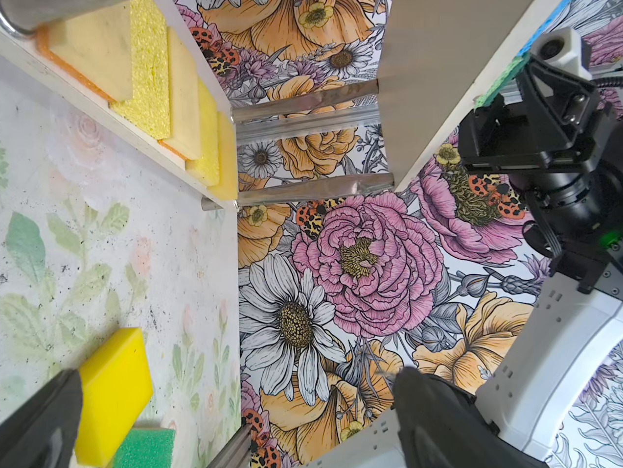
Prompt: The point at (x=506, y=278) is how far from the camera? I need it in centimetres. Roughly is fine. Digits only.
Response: 87

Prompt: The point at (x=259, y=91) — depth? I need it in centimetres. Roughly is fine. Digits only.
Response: 82

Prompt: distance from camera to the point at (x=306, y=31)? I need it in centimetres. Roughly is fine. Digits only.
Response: 67

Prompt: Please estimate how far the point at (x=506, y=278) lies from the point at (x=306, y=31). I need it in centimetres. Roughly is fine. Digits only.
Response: 68

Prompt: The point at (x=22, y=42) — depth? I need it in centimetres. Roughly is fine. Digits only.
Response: 14

